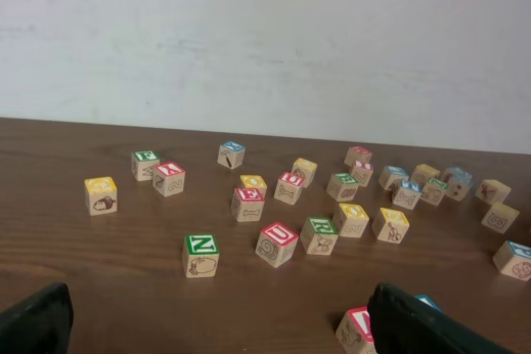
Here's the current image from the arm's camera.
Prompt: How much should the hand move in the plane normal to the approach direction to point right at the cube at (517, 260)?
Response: It's 14 in to the right and 7 in down.

